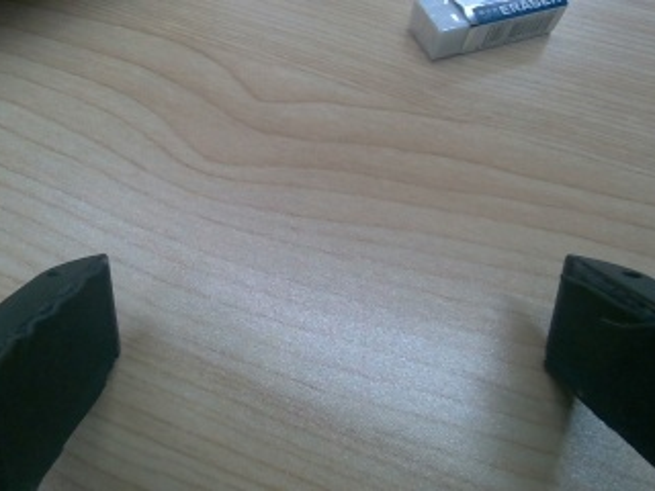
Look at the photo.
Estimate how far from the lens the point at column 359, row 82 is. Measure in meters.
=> Maybe 0.133 meters.
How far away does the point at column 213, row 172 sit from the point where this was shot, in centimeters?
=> Close to 11.6 centimeters.
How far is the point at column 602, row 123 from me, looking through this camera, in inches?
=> It's about 5.2 inches away.
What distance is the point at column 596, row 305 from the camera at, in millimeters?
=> 75 millimeters.
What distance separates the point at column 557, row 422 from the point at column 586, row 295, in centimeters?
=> Close to 3.3 centimeters.
